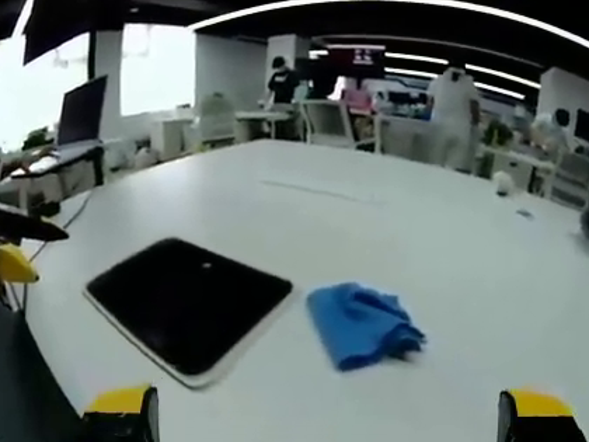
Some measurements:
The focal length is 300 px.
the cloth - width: 3.4 inches
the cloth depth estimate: 10.2 inches
